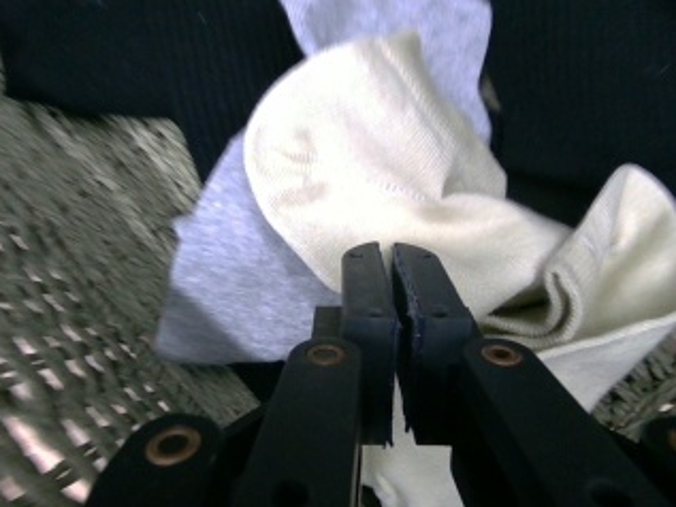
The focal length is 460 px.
black garment position in the image: 598,94
estimated depth of the grey cloth @ 222,286 (centimeters): 14.1
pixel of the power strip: can't see any power strip
